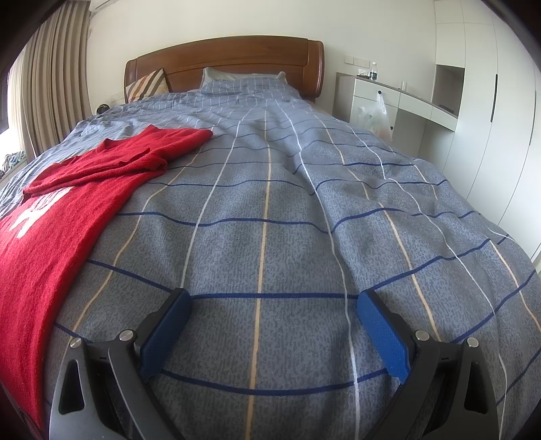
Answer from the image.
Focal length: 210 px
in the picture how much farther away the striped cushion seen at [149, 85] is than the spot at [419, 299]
108.5cm
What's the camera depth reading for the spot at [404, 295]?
8.9cm
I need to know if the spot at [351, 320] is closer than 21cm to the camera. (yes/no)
yes
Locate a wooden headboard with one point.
[237, 61]
